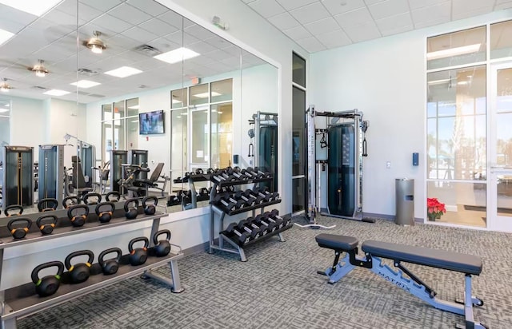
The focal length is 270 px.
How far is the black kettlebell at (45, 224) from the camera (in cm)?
201.8
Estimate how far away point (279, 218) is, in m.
4.180
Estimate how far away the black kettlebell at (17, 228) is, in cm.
194.5
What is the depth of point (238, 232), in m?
3.594
